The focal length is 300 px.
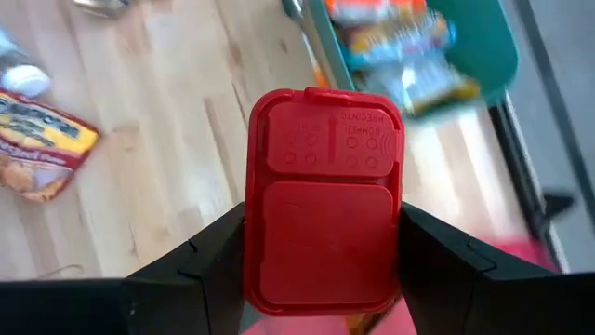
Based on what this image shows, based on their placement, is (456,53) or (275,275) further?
(456,53)

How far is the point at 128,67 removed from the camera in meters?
0.393

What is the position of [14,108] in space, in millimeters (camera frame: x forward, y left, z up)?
(334, 315, 64)

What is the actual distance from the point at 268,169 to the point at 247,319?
0.901ft

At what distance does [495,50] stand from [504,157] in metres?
0.179

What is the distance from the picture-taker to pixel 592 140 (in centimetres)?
142.9

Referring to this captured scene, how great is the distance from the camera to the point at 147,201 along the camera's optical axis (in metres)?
0.383

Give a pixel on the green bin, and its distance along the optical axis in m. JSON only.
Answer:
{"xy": [483, 56], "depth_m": 0.372}

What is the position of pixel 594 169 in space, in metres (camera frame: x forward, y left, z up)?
(1.373, -1.367, -0.019)

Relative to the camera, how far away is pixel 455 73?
369 mm

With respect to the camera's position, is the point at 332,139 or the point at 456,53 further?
the point at 456,53

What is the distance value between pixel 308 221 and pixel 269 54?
0.379 meters

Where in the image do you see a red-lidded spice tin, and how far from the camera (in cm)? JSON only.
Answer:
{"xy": [323, 201], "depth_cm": 8.5}

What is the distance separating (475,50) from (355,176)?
391 millimetres

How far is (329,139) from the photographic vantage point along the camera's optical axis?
0.283 ft

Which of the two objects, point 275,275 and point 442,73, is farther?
point 442,73

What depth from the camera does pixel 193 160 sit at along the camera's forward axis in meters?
0.395

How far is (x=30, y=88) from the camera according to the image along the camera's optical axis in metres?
0.353

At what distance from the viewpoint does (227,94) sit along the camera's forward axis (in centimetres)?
40.8
